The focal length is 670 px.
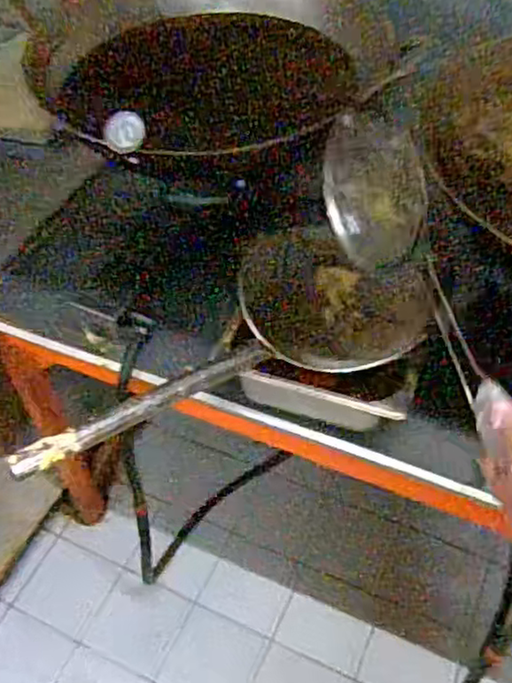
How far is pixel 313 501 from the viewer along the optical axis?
1.582 m

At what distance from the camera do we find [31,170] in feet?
4.089

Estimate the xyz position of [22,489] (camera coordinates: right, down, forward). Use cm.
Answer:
(-54.2, 34.5, 152.5)

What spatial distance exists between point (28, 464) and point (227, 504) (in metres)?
1.005

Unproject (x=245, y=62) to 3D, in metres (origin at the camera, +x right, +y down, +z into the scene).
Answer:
(-0.017, -0.431, 1.076)

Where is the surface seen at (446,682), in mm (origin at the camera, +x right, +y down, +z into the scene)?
(409, 735, 1427)

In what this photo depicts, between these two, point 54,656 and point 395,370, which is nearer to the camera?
point 395,370

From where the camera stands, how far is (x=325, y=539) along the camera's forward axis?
5.129 ft

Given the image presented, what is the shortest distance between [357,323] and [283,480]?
71.5cm

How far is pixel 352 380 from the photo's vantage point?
938mm

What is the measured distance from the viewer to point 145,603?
5.062 ft

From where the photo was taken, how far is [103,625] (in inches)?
59.52

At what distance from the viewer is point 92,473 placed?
5.431 feet

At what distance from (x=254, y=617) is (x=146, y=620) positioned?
25.1 cm

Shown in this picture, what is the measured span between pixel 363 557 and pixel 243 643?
33.8 cm

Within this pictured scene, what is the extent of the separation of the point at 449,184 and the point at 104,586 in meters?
1.191

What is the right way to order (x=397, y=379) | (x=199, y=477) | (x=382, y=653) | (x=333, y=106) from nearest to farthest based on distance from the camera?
(x=397, y=379) → (x=333, y=106) → (x=382, y=653) → (x=199, y=477)

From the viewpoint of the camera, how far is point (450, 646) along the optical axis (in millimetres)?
1506

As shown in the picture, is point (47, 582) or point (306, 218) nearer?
point (306, 218)

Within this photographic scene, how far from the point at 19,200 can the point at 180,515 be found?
2.763ft

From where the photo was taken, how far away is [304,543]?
1585 mm

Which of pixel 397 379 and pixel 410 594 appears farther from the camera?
pixel 410 594

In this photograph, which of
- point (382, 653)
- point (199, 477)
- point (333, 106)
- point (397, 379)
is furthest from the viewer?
point (199, 477)
